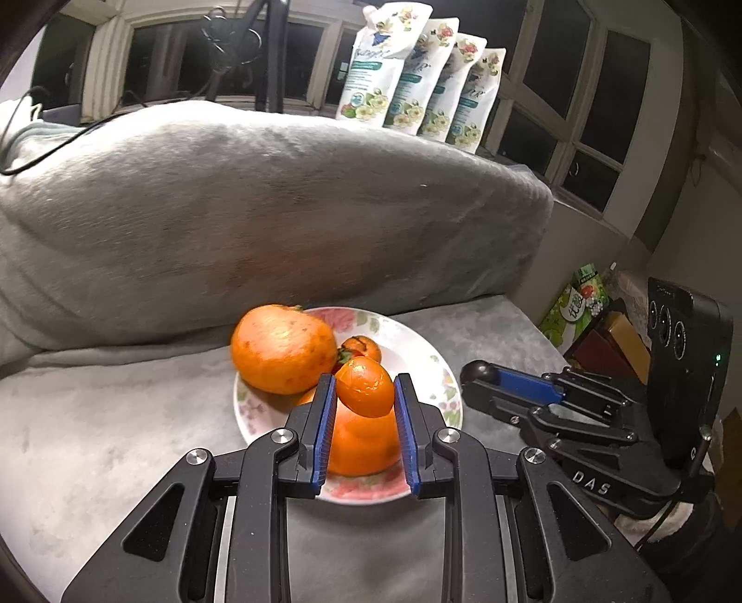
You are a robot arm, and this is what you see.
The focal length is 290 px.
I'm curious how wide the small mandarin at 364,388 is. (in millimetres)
Best guess: 29 millimetres.
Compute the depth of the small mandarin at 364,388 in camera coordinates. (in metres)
Maybe 0.114 metres.
